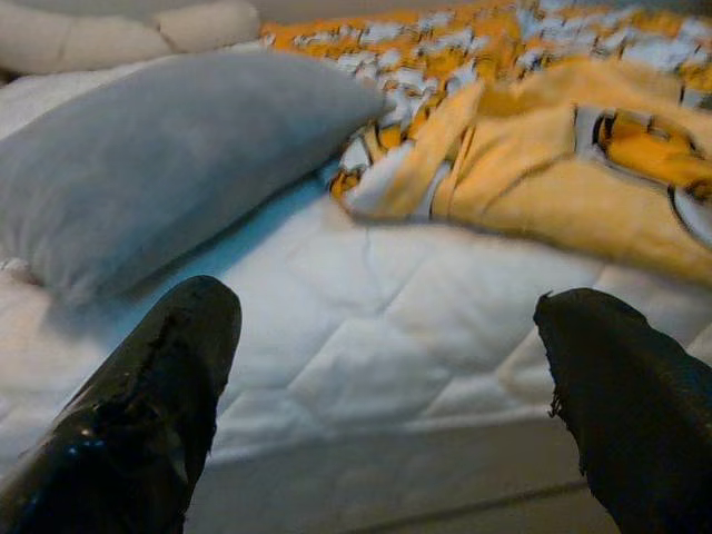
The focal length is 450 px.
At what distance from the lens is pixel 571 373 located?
0.296 ft

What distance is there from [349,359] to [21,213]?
0.281 meters

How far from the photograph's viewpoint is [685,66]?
0.725 metres

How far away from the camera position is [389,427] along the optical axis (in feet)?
1.369

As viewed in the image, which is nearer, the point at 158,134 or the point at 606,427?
the point at 606,427

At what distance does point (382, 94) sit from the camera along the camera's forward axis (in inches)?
21.68

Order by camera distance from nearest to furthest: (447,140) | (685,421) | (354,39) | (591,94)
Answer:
1. (685,421)
2. (447,140)
3. (591,94)
4. (354,39)

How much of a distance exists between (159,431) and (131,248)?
1.049 feet

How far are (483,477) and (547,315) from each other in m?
0.463

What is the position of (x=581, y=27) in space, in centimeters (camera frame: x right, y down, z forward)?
(48.8, -51.5, 98.3)

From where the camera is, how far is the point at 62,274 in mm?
323

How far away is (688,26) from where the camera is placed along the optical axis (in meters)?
0.886

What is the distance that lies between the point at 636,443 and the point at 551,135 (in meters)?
0.427

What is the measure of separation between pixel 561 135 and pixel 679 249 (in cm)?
14.6

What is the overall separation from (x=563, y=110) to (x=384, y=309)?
10.66 inches

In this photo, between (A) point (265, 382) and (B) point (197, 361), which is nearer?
(B) point (197, 361)

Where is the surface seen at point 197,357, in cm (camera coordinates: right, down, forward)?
(-2.6, 1.5, 7.6)

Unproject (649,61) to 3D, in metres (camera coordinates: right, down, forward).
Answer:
(0.494, -0.343, 0.766)

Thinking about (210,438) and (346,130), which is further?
(346,130)

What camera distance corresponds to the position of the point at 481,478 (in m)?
0.499

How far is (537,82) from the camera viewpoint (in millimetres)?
565

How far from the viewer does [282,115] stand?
455 millimetres

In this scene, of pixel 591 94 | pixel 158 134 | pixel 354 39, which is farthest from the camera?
pixel 354 39
